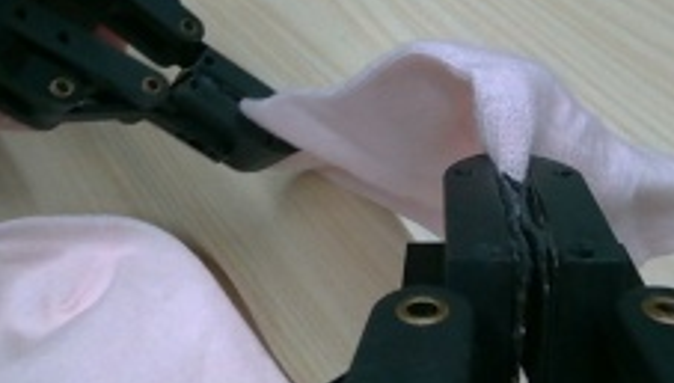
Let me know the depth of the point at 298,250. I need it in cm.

It's roughly 22.9 cm from the lens.

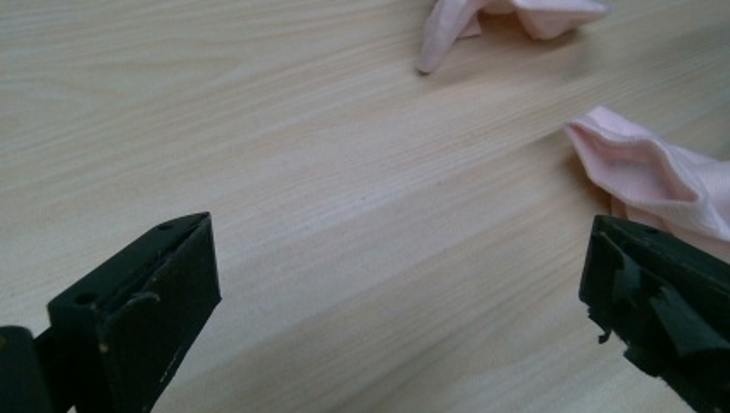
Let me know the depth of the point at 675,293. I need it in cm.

It's roughly 6.3 cm from the lens.

